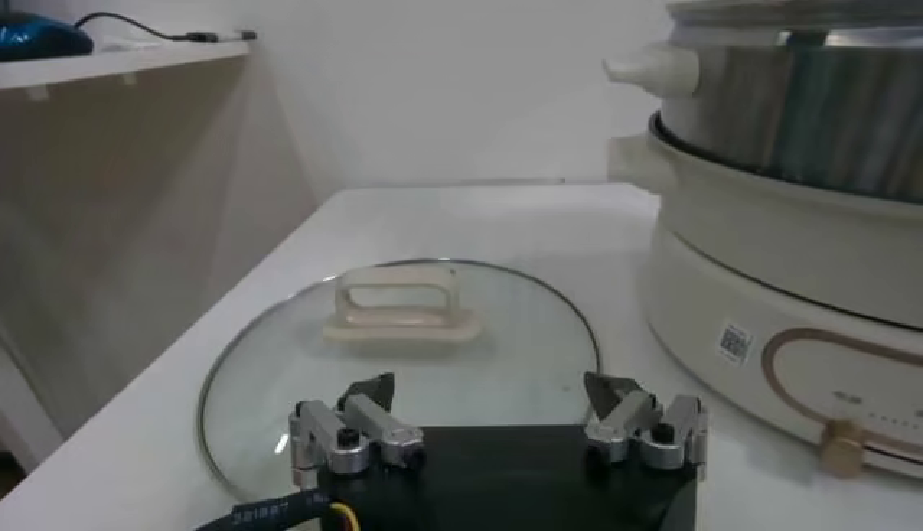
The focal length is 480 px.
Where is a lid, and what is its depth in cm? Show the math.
Location: (488, 352)
Edges: (198, 411), (583, 318)
Size in pixels = sqrt((583 - 198)^2 + (411 - 318)^2) = 396 px
Physical size: about 28.6 cm
Depth = focal length * physical size / size in pixels = 480 * 28.6 / 396 = 34.7 cm
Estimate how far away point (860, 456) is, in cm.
22.0
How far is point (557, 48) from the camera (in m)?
0.587
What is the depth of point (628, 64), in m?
0.259
